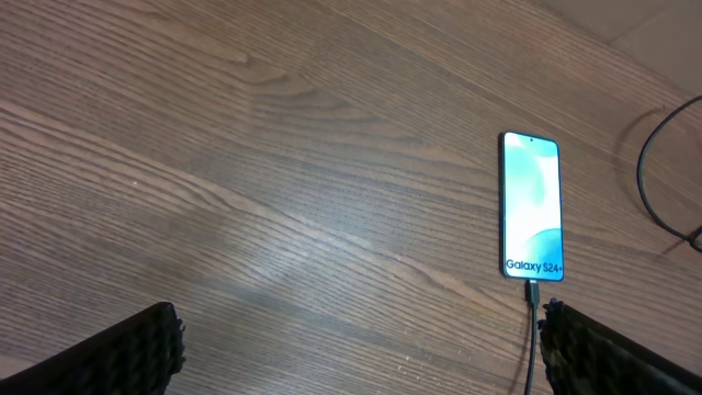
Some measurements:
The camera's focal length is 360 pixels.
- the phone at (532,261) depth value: 0.366 metres
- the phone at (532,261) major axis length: 0.156 metres
